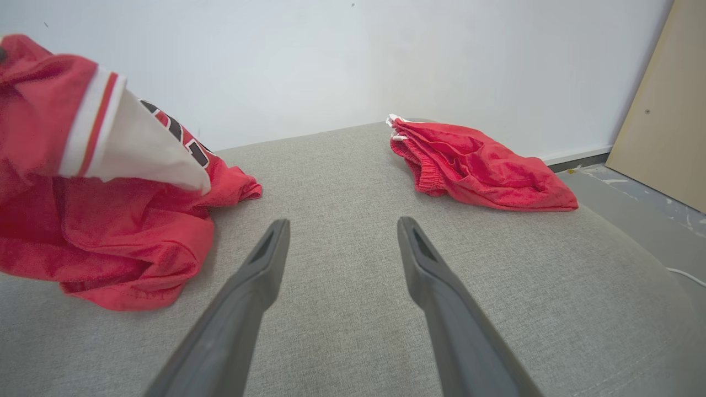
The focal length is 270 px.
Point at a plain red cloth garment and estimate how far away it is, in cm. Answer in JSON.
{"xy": [464, 166], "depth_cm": 25.7}
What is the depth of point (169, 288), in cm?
20.8
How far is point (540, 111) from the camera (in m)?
0.771
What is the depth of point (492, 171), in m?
0.255
